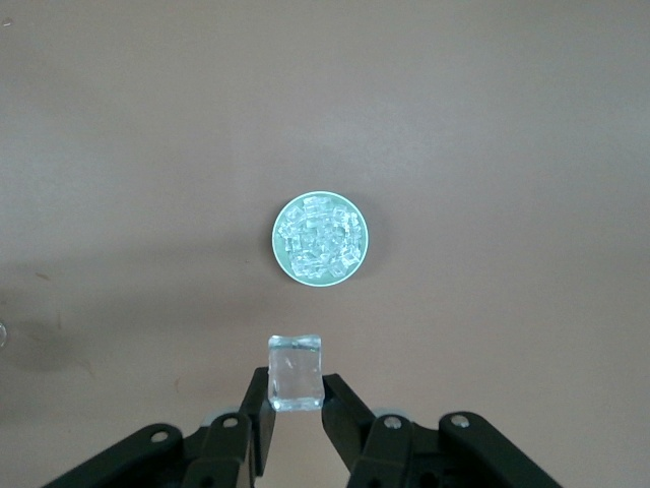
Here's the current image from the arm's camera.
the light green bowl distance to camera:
0.561 m
